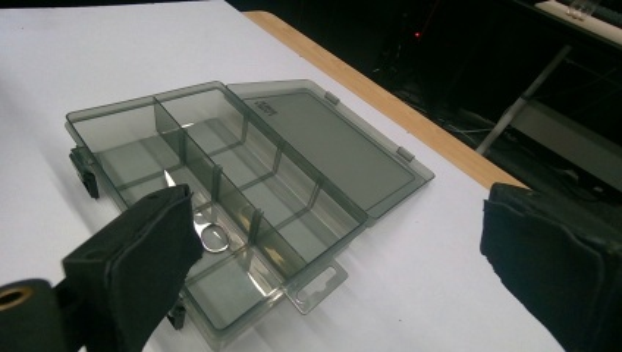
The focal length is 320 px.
[request] From the camera's point of view, is the spot at [132, 299] or the spot at [379, 307] farther away?
[A] the spot at [132, 299] [B] the spot at [379, 307]
[reply] B
[request] Give me the depth of the spot at [383, 178].
[A] 328 millimeters [B] 209 millimeters
[reply] A
[request] I'd like the distance from the camera to the spot at [257, 106].
[A] 348 millimeters [B] 78 millimeters [C] 732 millimeters [D] 165 millimeters
[reply] A
[request] Of the spot at [63, 112] and the spot at [467, 47], which is a longer way from the camera?
[A] the spot at [63, 112] [B] the spot at [467, 47]
[reply] B
[request] Can you tell how far the spot at [559, 33] is from the camera?
[A] 945 millimeters [B] 457 millimeters
[reply] A
[request] If I drew a straight line from the spot at [559, 33] to the spot at [63, 112], how long would it be?
[A] 2158 millimeters [B] 1227 millimeters
[reply] B
